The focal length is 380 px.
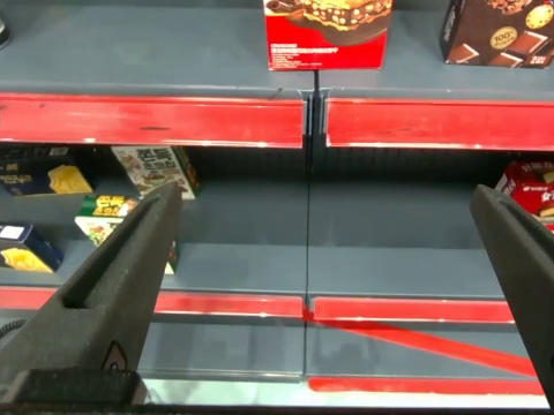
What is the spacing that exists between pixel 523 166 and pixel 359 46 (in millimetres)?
477

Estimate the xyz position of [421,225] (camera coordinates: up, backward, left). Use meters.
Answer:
(-0.032, -0.659, -0.262)

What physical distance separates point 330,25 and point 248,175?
46.0 centimetres

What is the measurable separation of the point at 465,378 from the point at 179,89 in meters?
0.89

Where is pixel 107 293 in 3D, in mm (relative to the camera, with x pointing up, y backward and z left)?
(-18, -83, 36)

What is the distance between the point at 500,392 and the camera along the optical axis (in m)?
0.87

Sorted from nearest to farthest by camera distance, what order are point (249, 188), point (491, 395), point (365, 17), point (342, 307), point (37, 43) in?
point (365, 17), point (37, 43), point (342, 307), point (249, 188), point (491, 395)

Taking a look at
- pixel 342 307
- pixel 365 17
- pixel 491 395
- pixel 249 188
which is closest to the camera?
pixel 365 17

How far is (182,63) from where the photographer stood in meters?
0.34

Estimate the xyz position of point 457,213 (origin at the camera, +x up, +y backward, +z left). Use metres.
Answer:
(-0.012, -0.668, -0.334)

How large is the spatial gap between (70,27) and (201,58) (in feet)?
0.50

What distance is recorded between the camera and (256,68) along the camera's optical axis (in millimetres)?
334

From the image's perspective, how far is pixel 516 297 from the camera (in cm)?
9.8

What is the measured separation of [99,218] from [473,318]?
0.61 metres

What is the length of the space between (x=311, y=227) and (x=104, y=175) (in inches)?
17.33

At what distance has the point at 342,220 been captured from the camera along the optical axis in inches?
26.49

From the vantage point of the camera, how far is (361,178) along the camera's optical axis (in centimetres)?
72.6

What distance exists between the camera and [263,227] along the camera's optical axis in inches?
26.54

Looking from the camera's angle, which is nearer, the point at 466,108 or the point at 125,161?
the point at 466,108

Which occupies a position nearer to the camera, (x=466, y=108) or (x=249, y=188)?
(x=466, y=108)

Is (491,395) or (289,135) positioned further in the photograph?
(491,395)

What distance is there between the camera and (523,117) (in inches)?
12.23

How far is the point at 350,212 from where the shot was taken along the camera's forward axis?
0.68 meters
